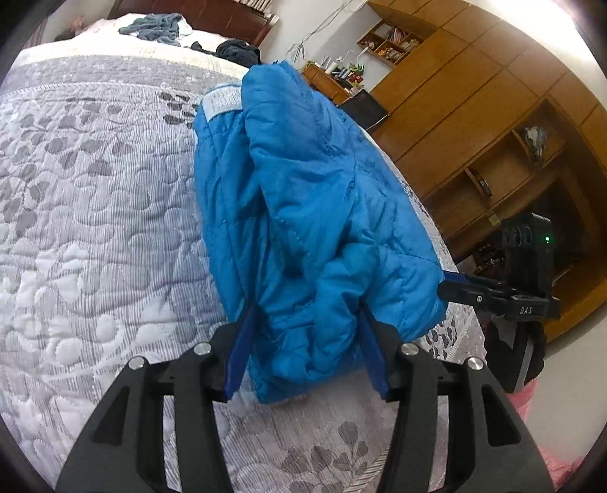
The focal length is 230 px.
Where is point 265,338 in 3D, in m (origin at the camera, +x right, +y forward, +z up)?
(-0.020, 0.112, -0.045)

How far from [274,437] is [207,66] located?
55.2 cm

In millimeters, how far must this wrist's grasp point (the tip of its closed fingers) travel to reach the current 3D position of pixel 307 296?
21

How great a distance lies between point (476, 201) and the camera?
1.403 meters

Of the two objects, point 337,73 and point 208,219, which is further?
point 337,73

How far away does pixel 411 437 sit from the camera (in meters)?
0.039

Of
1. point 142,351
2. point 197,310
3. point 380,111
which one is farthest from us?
point 380,111

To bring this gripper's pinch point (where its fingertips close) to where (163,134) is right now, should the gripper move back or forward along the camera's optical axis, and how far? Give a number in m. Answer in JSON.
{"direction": "forward", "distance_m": 0.048}

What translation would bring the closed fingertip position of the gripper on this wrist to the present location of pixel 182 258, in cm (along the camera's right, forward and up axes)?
(-8.0, 0.7, 3.0)

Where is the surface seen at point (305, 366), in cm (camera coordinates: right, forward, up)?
(0.0, 10.2, -5.6)

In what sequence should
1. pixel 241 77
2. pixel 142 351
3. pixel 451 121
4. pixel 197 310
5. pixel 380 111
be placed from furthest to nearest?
pixel 380 111
pixel 451 121
pixel 241 77
pixel 197 310
pixel 142 351

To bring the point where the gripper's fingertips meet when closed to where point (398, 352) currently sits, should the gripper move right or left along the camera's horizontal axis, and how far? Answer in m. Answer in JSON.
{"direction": "right", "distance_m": 0.033}

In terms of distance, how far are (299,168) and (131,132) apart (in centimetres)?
18.0

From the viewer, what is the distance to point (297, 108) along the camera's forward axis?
0.415ft

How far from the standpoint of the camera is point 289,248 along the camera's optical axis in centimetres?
10.9

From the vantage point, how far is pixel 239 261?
4.56 inches

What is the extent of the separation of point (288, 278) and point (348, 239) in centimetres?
3.5

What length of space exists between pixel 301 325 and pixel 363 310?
0.031 meters

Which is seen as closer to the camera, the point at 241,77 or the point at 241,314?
the point at 241,314

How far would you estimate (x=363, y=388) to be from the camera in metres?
0.171

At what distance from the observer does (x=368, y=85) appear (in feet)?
7.880

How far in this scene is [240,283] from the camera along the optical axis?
0.117 metres

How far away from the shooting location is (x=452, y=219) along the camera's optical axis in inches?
62.76

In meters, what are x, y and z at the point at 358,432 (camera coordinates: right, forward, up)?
(0.043, 0.143, -0.148)

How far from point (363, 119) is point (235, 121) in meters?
1.969

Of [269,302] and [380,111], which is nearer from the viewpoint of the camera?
[269,302]

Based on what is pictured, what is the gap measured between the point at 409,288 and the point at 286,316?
83 millimetres
